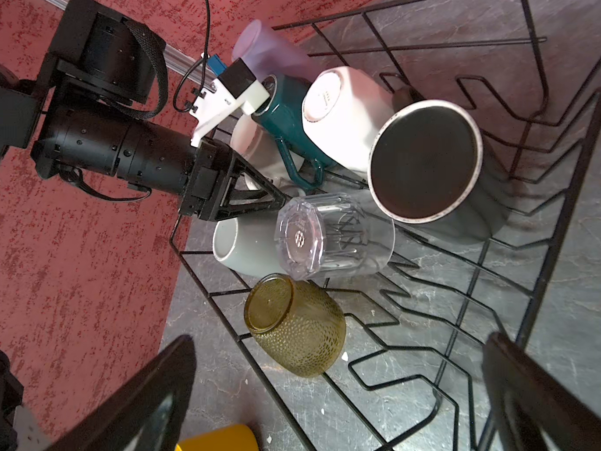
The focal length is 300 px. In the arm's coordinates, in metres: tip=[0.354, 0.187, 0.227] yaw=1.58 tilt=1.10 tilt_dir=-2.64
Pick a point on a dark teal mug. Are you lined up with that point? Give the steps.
Dark teal mug: pixel (276, 115)
Where the gripper would land, going straight down: (511, 338)
Error right in the image ≈ -0.144 m
Error up in the image ≈ 0.201 m
Image right, in the arm's axes = (cos(yaw), sin(yaw)) = (cos(1.58), sin(1.58)) = (-0.009, 1.000)
Image up, in the arm's axes = (-sin(yaw), cos(yaw)) = (-1.000, -0.009)
Move = error right * image right + error up * image up = -0.144 * (-0.009, 1.000) + 0.201 * (-1.000, -0.009) = (-0.200, -0.146) m
Target = tip + move = (0.354, 0.187) + (-0.200, -0.146) = (0.154, 0.041) m
Length of the move = sqrt((-0.200)^2 + (-0.146)^2) = 0.248 m
Lined up (within 0.02 m)? 0.248 >= 0.02, so no
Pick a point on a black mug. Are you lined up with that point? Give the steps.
Black mug: pixel (437, 175)
Where the gripper would land, going straight down: (511, 338)
Error right in the image ≈ 0.009 m (as if seen from straight overhead; perspective puts the point's pixel left of the landing spot)
Error up in the image ≈ 0.089 m
Image right, in the arm's axes = (cos(yaw), sin(yaw)) = (cos(1.58), sin(1.58)) = (-0.009, 1.000)
Image up, in the arm's axes = (-sin(yaw), cos(yaw)) = (-1.000, -0.009)
Move = error right * image right + error up * image up = 0.009 * (-0.009, 1.000) + 0.089 * (-1.000, -0.009) = (-0.089, 0.008) m
Target = tip + move = (0.354, 0.187) + (-0.089, 0.008) = (0.265, 0.195) m
Length of the move = sqrt((-0.089)^2 + 0.008^2) = 0.089 m
Lined up (within 0.02 m)? 0.089 >= 0.02, so no
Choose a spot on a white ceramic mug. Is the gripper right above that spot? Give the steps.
White ceramic mug: pixel (346, 105)
Where the gripper would land, going straight down: (511, 338)
Error right in the image ≈ -0.048 m
Error up in the image ≈ 0.158 m
Image right, in the arm's axes = (cos(yaw), sin(yaw)) = (cos(1.58), sin(1.58)) = (-0.009, 1.000)
Image up, in the arm's axes = (-sin(yaw), cos(yaw)) = (-1.000, -0.009)
Move = error right * image right + error up * image up = -0.048 * (-0.009, 1.000) + 0.158 * (-1.000, -0.009) = (-0.158, -0.049) m
Target = tip + move = (0.354, 0.187) + (-0.158, -0.049) = (0.196, 0.138) m
Length of the move = sqrt((-0.158)^2 + (-0.049)^2) = 0.165 m
Lined up (within 0.02 m)? 0.165 >= 0.02, so no
